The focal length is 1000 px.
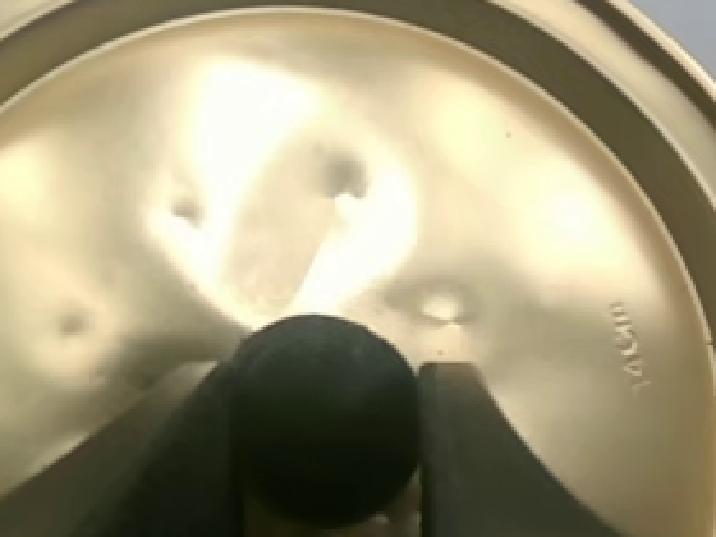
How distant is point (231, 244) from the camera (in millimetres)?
147

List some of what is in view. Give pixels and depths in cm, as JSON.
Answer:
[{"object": "lid", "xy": [239, 264], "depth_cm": 14.6}]

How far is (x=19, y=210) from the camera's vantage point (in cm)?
14.9

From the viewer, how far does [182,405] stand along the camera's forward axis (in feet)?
0.363

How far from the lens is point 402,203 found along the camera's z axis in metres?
0.150

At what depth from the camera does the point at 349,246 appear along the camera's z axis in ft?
0.485

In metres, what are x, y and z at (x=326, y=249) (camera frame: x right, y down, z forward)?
(-0.005, -0.003, 0.147)

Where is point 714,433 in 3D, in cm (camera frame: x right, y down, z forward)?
(5.5, 2.5, 15.3)

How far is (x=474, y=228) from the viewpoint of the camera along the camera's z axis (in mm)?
150

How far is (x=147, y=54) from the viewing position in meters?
0.152

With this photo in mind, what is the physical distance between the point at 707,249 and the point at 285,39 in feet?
0.240

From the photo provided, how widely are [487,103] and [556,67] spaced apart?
12 millimetres

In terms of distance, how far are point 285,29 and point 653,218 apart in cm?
6.5

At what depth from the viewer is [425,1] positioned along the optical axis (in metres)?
0.152
